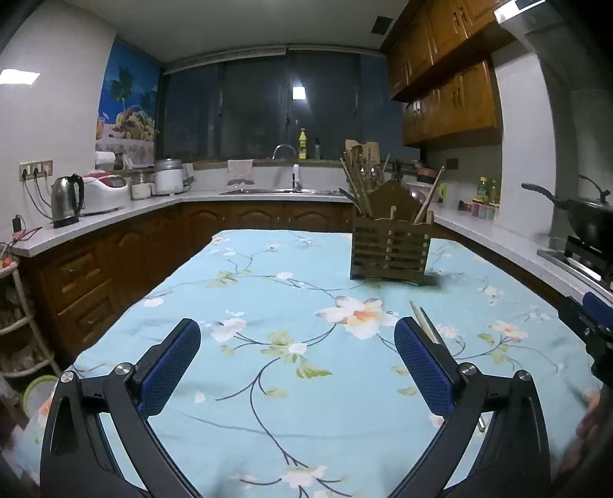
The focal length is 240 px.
The spot at x=263, y=119 appears at a camera distance of 75.0 in.
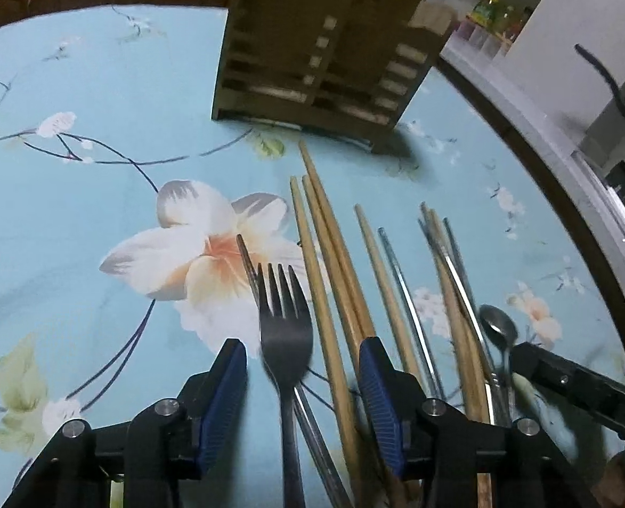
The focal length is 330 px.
The spot at x=296, y=188 appears at a camera distance of 8.0 in.
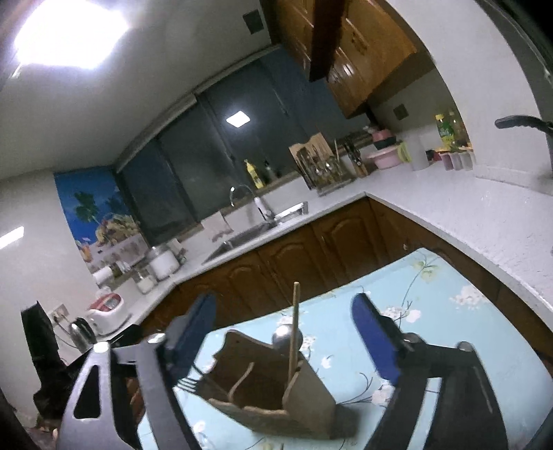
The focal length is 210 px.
The spot at x=162, y=154 appears at a camera distance of 73.8 in.
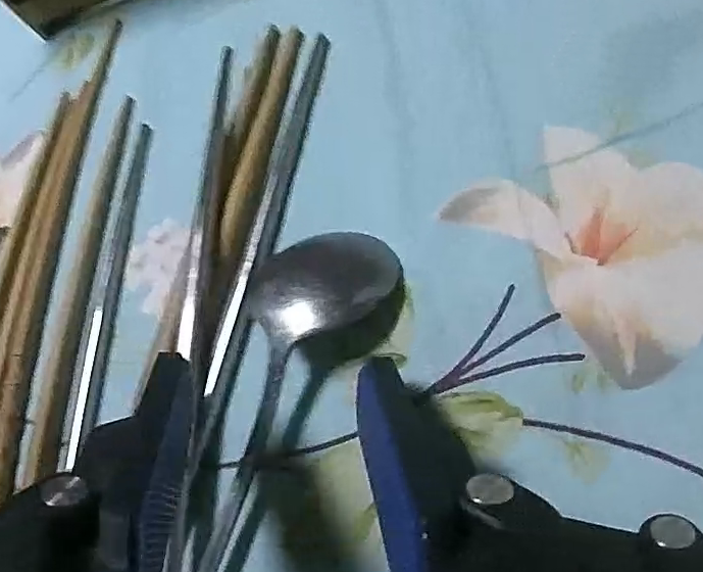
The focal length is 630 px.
The spot at x=690, y=353 appears at a camera distance of 4.4 in.
